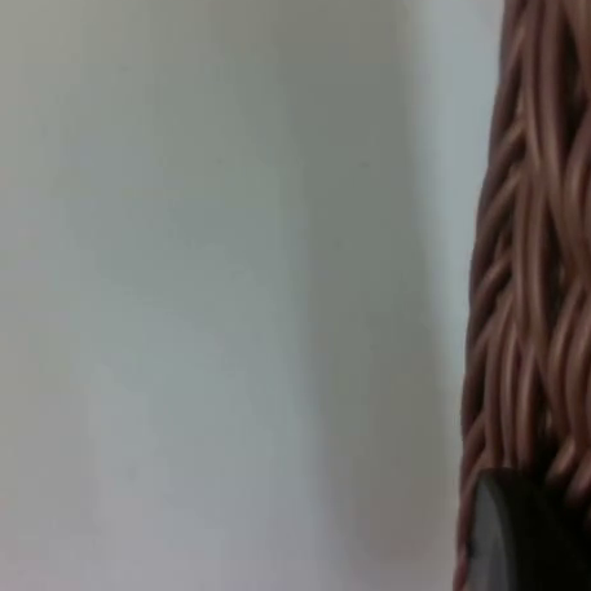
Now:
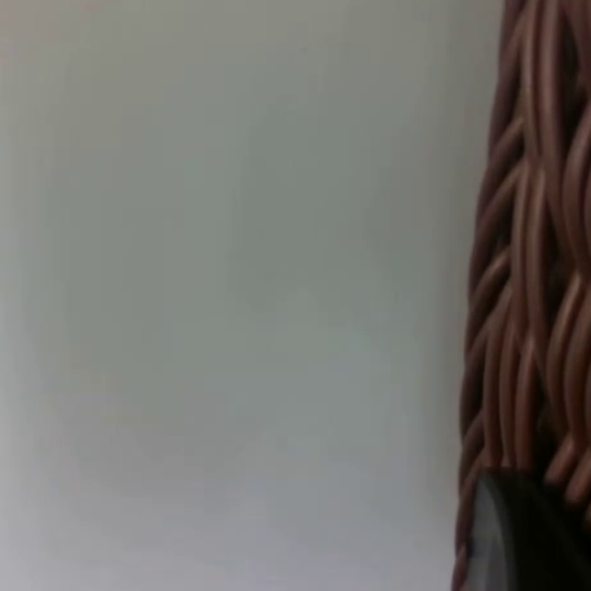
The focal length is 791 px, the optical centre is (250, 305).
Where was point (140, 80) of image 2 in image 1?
out of view
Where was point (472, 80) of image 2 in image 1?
[73, 192]
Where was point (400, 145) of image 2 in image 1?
[21, 290]
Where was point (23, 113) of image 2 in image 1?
out of view
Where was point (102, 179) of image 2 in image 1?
out of view
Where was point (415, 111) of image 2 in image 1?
[23, 249]
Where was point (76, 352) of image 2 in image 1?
out of view
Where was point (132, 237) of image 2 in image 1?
out of view
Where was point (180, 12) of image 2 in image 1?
out of view
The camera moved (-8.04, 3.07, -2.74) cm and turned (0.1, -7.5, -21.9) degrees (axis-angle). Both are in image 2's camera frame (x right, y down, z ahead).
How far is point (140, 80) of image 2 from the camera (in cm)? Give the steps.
In image 1: out of view, so can't triangulate
Estimated depth ≈ 23.8 cm
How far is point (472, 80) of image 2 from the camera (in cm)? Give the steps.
In image 1: (73, 192)
Lens distortion: small
Corrected for the turn = (73, 192) rotated by (-0.1, 7.5, 21.9) degrees = (230, 158)
Shift in x = 230 - 472 = -242 px
Pixels from centre = 230 - 250 = -20 px
Depth = (focal length × move right - pixels from centre × move ahead) / shift = (791 × (-8.04) - (-20) × (-2.74)) / (-242) = (-6359.64 - 54.8) / (-242) = -6414.44 / (-242) = 26.5 cm
